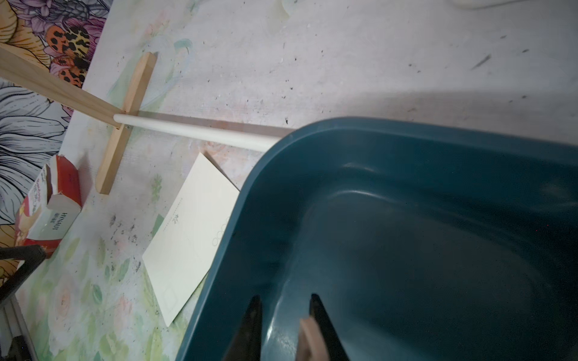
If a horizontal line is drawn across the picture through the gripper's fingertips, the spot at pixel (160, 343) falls below it.
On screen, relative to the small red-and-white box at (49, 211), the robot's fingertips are lower.
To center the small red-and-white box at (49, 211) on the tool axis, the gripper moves 0.38 metres left and 0.09 metres down.
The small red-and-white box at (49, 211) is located 0.45 metres from the end effector's fingertips.
